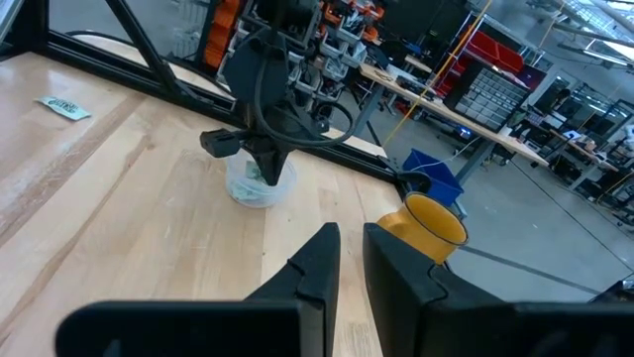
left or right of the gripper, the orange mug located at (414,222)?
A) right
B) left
A
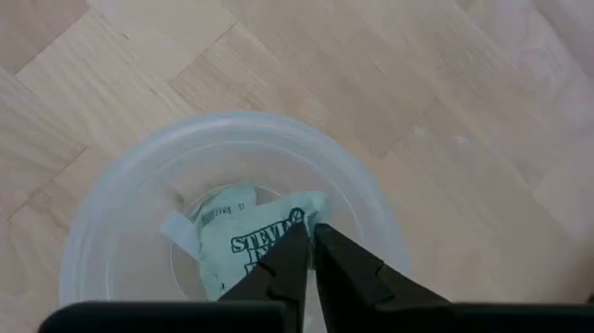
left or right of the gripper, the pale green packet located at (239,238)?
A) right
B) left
B
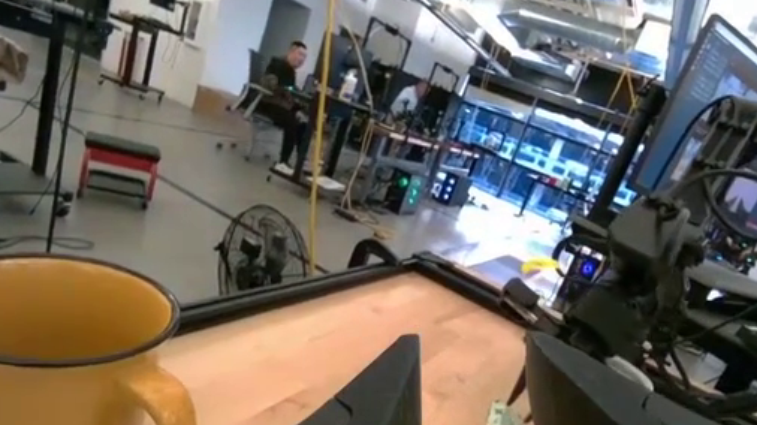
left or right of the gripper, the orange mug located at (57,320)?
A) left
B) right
A
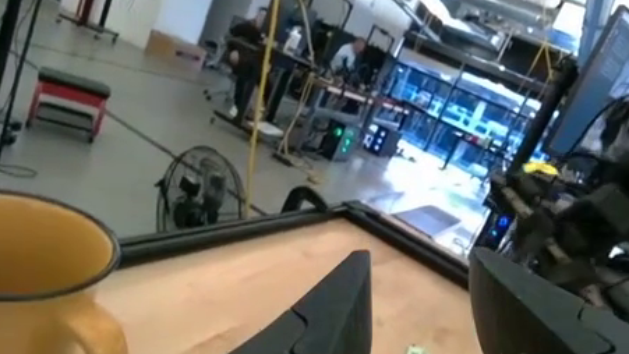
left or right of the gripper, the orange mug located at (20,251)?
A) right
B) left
B
